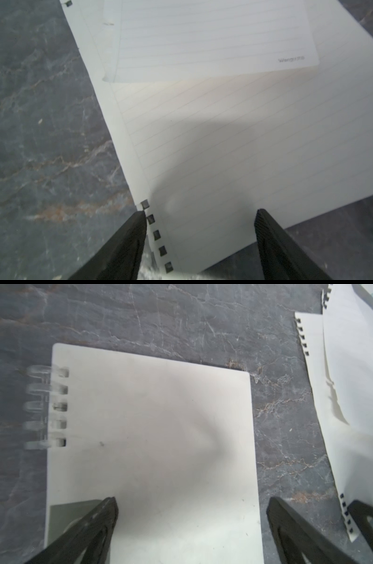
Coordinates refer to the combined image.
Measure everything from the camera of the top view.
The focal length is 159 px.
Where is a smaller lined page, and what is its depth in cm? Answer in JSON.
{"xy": [210, 33], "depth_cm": 11.8}
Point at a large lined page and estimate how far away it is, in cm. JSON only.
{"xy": [246, 143], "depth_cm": 10.6}
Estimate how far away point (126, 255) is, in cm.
7.4
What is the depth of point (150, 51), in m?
0.121
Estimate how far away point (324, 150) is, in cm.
10.1
